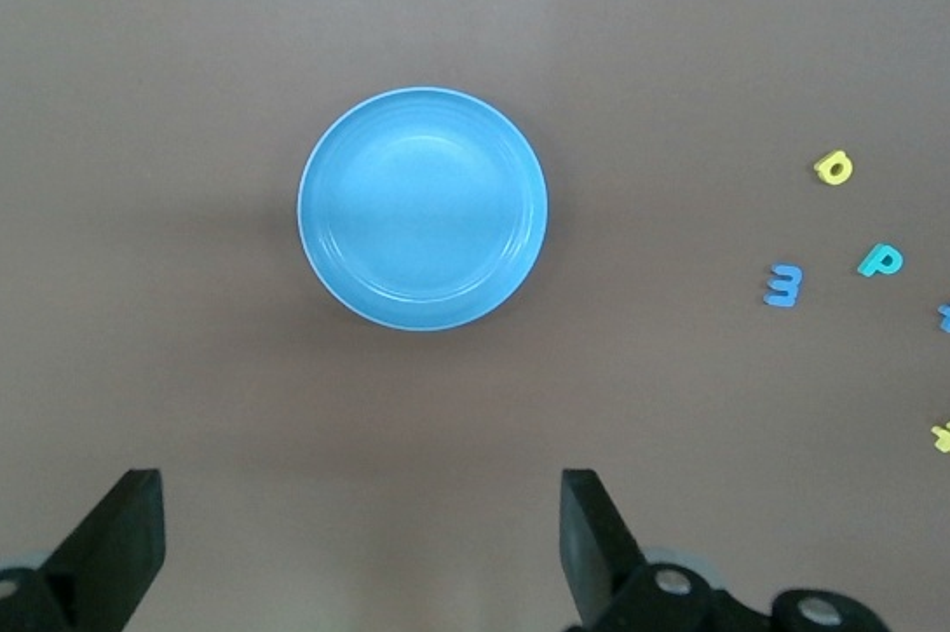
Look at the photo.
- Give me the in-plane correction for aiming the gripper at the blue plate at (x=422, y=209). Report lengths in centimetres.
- The in-plane displacement between the gripper axis and the blue plate amounts to 2.3 cm to the right and 4.4 cm up.
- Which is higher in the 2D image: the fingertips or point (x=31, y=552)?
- The fingertips are higher in the 2D image.
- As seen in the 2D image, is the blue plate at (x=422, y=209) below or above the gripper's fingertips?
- The blue plate at (x=422, y=209) appears above the gripper's fingertips in the 2D image.
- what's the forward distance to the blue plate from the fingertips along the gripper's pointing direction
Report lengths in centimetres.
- The axial distance from the jaws to the blue plate is 39.1 cm.
